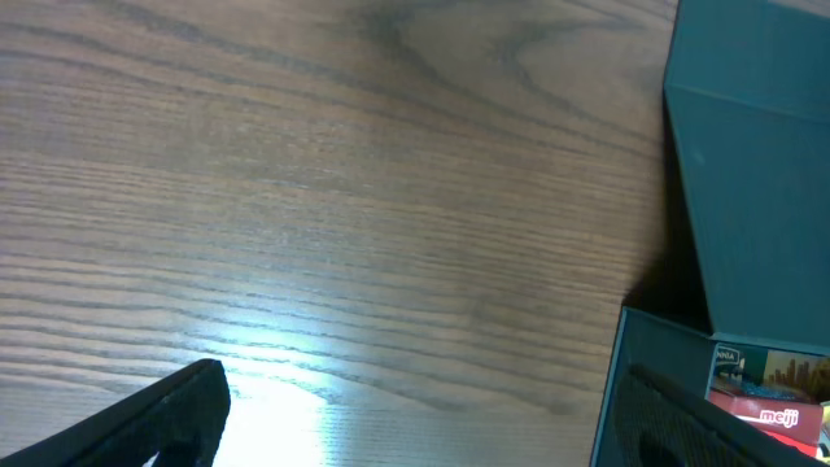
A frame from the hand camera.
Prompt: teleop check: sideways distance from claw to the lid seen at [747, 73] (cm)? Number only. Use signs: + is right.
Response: 25

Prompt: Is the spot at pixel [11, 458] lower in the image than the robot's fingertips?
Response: yes

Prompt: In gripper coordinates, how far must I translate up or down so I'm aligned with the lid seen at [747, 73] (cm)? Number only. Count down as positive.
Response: -4

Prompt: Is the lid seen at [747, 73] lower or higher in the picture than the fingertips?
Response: higher

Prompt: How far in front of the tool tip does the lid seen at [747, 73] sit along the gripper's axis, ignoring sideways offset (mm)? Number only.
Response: 265

